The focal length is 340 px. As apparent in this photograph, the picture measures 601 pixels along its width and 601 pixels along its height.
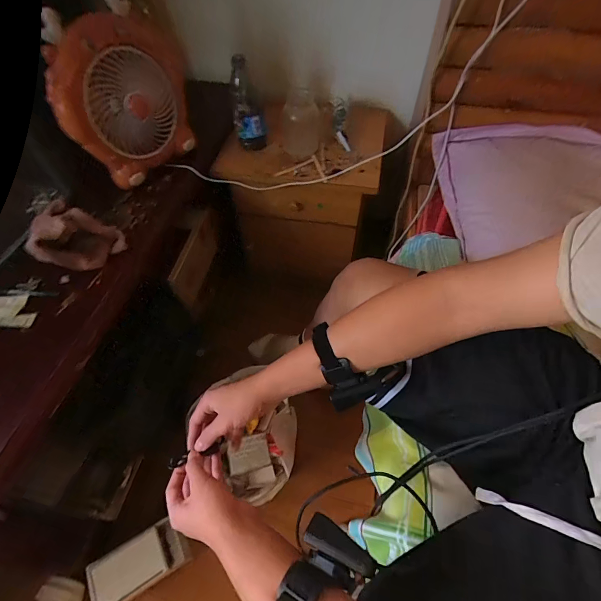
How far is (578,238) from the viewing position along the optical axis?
0.828ft

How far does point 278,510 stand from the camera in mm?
831

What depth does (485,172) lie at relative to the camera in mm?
774

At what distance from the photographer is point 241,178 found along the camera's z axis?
30.70 inches

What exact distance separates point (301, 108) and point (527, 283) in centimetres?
65.9

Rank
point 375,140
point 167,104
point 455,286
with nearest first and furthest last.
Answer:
point 455,286
point 167,104
point 375,140

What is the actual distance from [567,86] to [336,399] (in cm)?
69.1

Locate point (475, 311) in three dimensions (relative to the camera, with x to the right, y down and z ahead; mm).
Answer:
(173, 11, 334)

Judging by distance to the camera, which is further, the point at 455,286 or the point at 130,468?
the point at 130,468

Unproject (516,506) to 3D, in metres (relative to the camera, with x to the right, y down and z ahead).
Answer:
(0.222, 0.212, 0.346)

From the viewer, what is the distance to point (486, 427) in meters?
0.418

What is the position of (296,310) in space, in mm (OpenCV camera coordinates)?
(-14, 35, 1145)

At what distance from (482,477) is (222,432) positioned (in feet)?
1.089

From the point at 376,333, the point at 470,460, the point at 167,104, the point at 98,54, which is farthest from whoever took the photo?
the point at 167,104

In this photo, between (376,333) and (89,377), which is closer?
(376,333)

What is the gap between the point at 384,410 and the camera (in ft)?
1.742

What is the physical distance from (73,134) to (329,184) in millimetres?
493

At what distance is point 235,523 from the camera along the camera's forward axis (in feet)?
1.146

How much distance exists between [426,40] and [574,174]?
452mm

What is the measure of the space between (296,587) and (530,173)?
85.5 cm

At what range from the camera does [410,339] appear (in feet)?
1.210

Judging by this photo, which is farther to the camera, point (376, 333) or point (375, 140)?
point (375, 140)

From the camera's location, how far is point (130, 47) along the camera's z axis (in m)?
0.555
